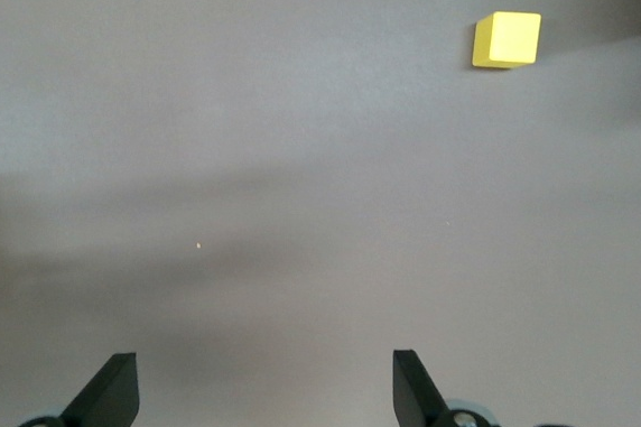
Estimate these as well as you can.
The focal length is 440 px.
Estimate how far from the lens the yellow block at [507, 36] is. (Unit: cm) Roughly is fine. ~45 cm
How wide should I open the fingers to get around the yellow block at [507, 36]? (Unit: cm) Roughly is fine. ~6 cm
